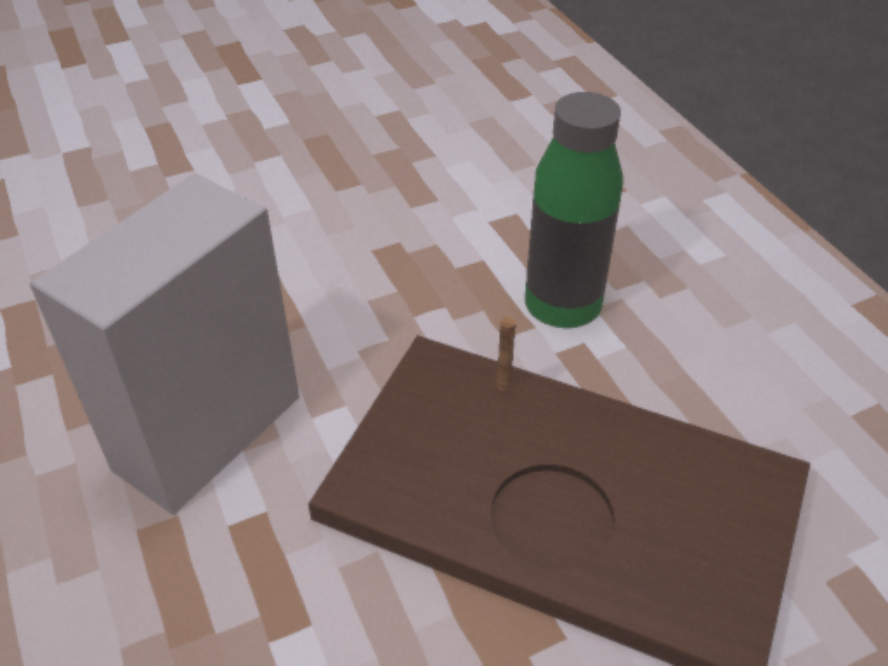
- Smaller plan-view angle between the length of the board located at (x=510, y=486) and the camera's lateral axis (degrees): 24
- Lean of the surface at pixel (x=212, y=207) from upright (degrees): 90
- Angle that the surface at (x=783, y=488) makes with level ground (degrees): 0
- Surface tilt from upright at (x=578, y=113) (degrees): 90
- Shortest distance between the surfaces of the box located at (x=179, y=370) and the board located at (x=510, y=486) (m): 0.040
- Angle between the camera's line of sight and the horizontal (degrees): 46
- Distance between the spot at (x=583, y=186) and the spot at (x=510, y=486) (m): 0.142
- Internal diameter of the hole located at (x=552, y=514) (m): 0.053
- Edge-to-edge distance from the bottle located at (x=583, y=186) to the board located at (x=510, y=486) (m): 0.046
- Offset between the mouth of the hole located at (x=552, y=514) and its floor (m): 0.005
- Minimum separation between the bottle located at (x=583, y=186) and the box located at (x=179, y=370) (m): 0.133
